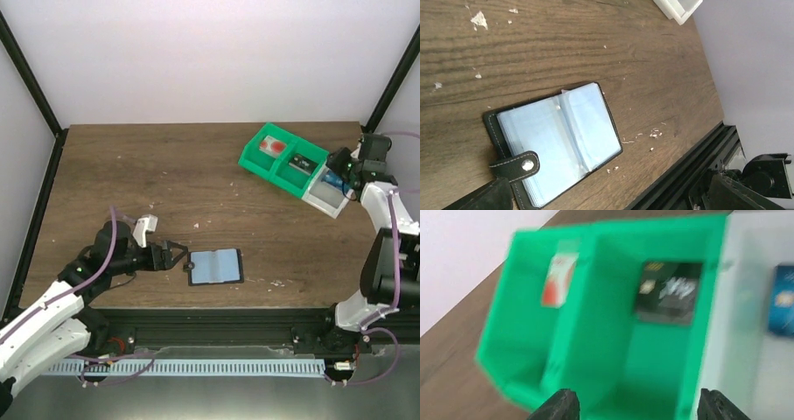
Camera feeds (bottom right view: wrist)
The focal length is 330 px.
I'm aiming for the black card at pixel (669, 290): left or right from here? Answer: Right.
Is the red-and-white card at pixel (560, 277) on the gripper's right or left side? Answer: Left.
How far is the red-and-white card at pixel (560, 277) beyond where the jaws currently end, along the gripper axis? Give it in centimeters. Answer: About 25.9 cm.
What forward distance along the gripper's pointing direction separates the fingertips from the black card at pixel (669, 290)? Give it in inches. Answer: About 7.5 in.
